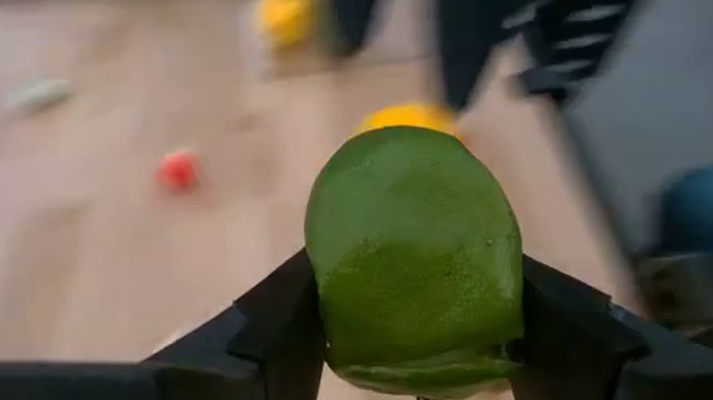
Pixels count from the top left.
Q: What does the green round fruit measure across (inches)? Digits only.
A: 1.4
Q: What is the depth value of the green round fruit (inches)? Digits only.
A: 3.1
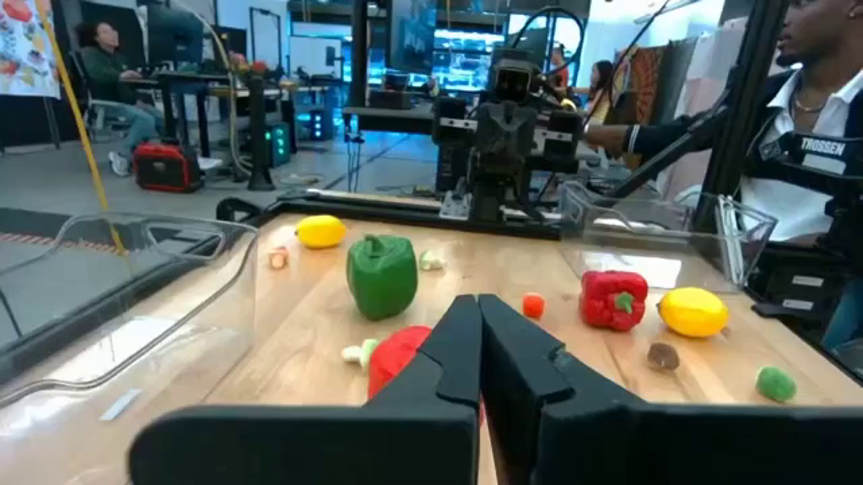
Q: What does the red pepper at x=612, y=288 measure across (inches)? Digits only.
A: 2.6
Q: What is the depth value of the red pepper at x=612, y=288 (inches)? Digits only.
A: 18.4
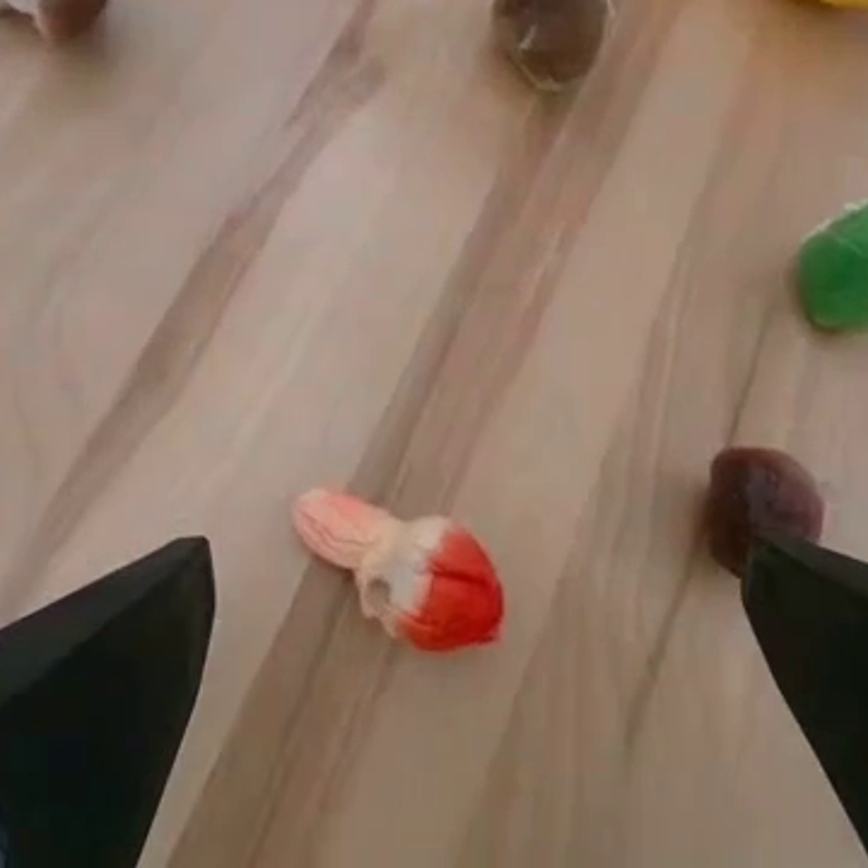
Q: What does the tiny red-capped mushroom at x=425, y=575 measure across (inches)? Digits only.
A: 0.7
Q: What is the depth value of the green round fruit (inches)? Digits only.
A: 7.0
